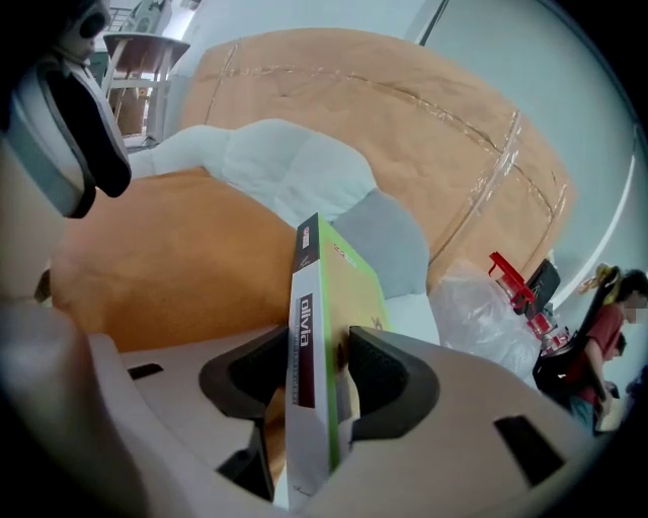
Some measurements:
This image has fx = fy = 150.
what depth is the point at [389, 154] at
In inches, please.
14.9
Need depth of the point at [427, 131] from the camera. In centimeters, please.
30.8
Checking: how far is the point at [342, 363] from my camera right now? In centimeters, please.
8.7
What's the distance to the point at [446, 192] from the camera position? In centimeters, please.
35.3
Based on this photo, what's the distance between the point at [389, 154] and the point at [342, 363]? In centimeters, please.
49.7
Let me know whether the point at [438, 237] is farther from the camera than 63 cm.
no
